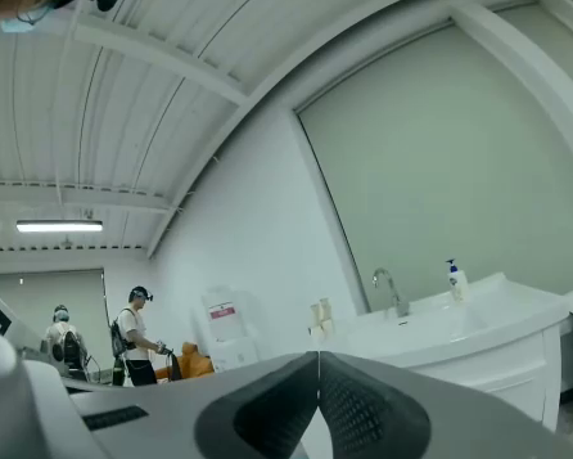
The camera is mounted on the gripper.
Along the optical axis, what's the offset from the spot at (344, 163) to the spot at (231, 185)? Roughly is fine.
About 0.6 m further away.
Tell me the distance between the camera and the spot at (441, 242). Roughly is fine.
I'd estimate 0.8 m.
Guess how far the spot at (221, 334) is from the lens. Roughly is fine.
I'd say 1.4 m.
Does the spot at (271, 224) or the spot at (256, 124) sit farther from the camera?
The farther one is the spot at (256, 124).
